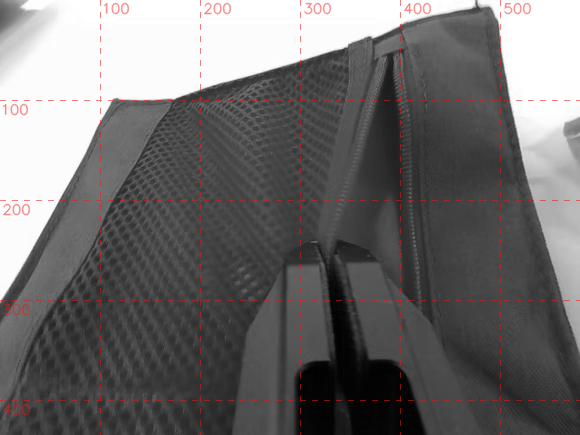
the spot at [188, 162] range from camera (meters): 0.15
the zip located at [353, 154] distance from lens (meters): 0.11
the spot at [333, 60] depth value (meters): 0.14
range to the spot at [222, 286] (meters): 0.11
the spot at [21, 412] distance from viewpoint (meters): 0.10
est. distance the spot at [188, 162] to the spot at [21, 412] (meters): 0.10
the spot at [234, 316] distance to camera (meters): 0.10
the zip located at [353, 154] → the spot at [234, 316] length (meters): 0.06
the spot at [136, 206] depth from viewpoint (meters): 0.14
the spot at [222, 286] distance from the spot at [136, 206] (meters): 0.06
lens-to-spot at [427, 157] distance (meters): 0.11
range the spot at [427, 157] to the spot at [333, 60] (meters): 0.06
